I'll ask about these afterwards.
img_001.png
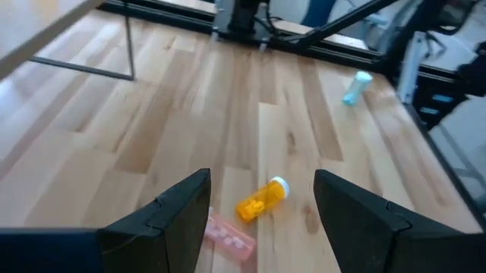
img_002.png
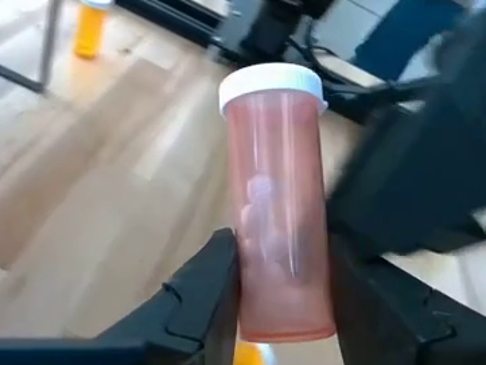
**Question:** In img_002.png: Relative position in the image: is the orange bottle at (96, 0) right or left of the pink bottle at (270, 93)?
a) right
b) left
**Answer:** b) left

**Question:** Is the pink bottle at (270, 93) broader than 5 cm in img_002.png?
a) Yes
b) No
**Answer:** b) No

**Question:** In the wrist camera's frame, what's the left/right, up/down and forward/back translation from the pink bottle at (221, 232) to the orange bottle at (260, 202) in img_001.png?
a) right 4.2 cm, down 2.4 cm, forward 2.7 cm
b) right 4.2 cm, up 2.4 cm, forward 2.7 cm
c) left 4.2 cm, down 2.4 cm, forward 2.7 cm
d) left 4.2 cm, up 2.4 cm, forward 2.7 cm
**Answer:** b) right 4.2 cm, up 2.4 cm, forward 2.7 cm

